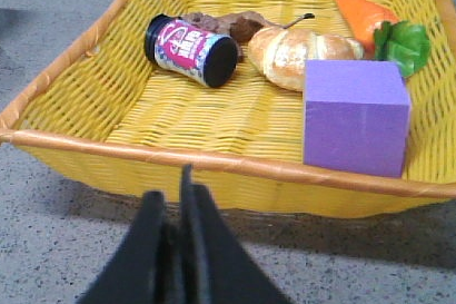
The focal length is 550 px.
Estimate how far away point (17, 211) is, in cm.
37.8
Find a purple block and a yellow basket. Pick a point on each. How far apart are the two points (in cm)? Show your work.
Purple block: pixel (356, 99), depth ≈ 33.5 cm
Yellow basket: pixel (117, 121), depth ≈ 44.6 cm
Gap in the image plane ≈ 15.7 cm
Depth gap = 44.6 - 33.5 = 11.1 cm
Total distance = sqrt(gap in the image plane^2 + depth gap^2) = sqrt(15.7^2 + 11.1^2) = 19.2 cm
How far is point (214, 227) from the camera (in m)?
0.093
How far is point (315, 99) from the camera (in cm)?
33.8
